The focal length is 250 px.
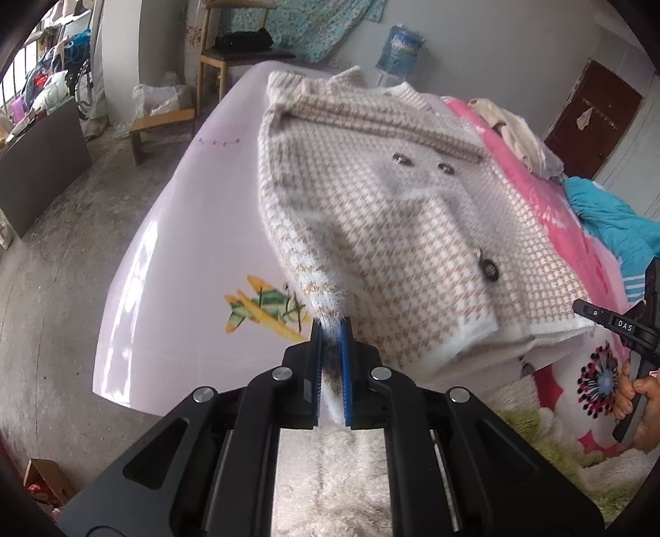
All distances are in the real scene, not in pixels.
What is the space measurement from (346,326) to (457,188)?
305mm

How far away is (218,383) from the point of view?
0.141 meters

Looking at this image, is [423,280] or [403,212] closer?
[423,280]

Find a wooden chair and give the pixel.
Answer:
(231, 54)

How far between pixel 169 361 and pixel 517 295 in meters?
0.353

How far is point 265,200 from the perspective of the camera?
0.695 feet

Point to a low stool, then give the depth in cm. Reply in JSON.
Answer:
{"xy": [162, 119], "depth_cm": 77.2}

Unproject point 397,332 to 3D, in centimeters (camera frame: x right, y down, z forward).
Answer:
(4.7, 4.9, 17.4)

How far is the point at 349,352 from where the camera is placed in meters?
0.090

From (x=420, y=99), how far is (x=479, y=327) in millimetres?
583

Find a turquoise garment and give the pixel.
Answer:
(611,223)

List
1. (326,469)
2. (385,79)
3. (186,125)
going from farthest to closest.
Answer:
1. (385,79)
2. (186,125)
3. (326,469)

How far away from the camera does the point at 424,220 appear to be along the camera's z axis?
24.1 cm

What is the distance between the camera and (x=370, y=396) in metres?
0.072

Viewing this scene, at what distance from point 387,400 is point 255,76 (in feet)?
2.042

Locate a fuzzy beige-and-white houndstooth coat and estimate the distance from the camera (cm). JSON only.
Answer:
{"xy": [371, 198], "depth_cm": 23.7}

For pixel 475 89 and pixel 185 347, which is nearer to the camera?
pixel 185 347

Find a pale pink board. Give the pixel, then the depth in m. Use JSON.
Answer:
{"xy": [198, 231], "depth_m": 0.197}

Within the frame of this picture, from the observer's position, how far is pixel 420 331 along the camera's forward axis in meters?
0.177

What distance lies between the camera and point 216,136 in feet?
0.894

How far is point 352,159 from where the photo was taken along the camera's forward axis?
287 mm

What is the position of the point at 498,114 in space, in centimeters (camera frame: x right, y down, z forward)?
(55.2, -49.5, 60.1)
